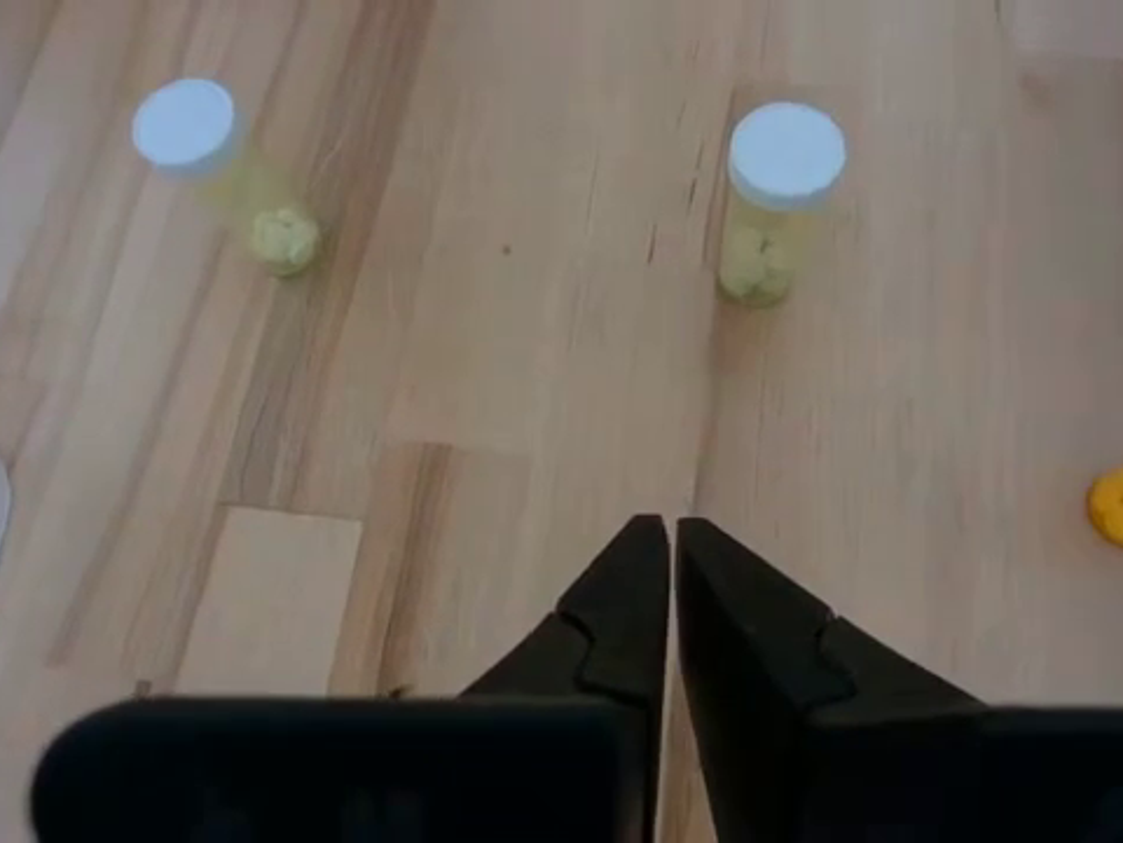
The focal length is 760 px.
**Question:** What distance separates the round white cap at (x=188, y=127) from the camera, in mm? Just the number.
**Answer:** 187

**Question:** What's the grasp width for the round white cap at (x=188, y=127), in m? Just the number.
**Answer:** 0.027

